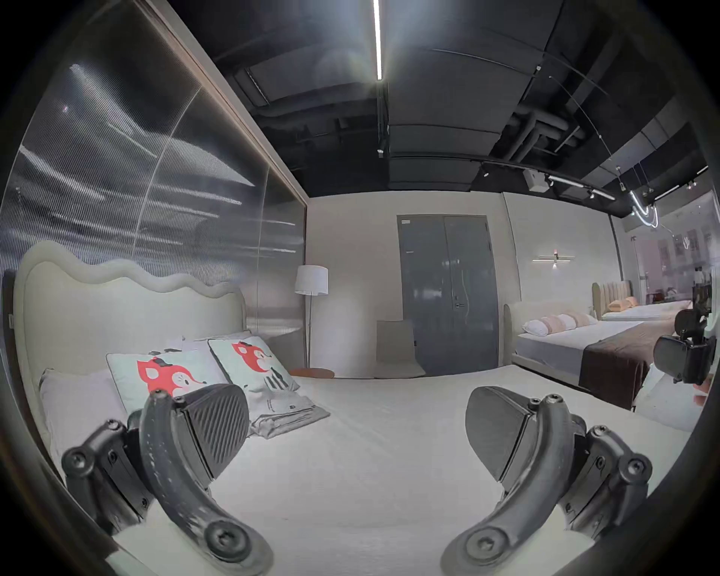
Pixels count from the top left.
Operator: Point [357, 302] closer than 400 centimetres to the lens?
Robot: Yes.
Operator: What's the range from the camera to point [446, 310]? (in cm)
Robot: 281 centimetres.
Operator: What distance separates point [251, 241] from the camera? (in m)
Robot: 1.72 metres.
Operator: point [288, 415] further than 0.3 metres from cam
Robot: Yes.
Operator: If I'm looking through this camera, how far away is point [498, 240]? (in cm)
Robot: 280 centimetres.
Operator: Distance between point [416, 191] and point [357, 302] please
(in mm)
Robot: 1921 millimetres.
